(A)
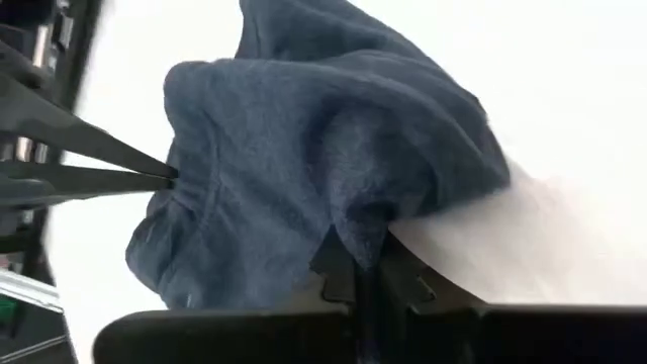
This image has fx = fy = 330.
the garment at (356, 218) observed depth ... 9 centimeters
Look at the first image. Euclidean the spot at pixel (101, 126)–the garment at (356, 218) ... 34 centimeters
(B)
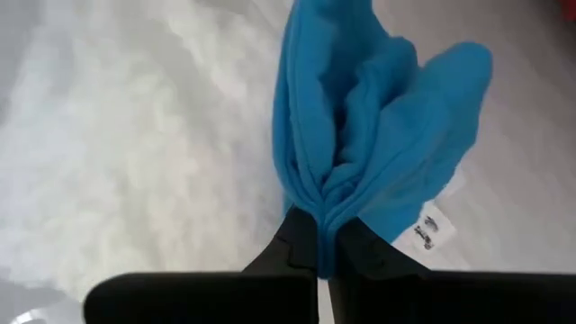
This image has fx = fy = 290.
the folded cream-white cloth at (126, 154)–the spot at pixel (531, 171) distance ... 35 centimeters
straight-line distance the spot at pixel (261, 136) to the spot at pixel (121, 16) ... 16 centimeters
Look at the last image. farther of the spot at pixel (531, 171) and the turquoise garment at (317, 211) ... The spot at pixel (531, 171)
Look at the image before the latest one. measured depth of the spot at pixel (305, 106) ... 11 centimeters
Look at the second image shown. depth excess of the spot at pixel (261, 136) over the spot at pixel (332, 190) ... 15 centimeters
